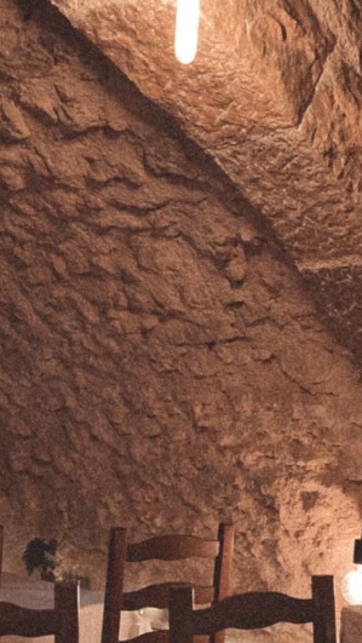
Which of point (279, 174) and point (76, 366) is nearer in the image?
point (279, 174)

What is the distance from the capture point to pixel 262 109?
8.49ft

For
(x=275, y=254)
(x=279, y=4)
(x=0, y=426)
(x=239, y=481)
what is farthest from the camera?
(x=0, y=426)

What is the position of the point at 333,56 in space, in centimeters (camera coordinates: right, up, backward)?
(35, 60, -259)

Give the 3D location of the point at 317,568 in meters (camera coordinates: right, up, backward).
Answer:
(0.47, -0.85, -3.73)

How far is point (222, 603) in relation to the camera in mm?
2202

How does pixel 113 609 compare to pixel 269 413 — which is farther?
pixel 269 413

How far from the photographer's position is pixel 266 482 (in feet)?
12.4

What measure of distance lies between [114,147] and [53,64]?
29 cm

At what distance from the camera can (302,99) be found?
258 cm

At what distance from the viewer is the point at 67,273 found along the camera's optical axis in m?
3.95

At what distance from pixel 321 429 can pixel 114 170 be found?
1.04 meters

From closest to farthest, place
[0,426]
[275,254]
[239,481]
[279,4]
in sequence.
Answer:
[279,4]
[275,254]
[239,481]
[0,426]

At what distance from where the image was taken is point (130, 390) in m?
4.09

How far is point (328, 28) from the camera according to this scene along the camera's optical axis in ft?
8.44

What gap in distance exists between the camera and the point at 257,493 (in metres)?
3.82

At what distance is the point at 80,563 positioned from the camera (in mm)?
4669

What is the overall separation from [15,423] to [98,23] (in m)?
2.46

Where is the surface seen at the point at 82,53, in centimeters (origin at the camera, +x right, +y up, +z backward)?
(-28, 75, -324)

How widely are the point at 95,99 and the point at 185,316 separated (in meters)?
0.76

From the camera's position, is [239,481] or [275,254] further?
[239,481]

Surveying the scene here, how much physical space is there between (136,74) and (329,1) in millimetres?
484

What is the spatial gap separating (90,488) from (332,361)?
154cm
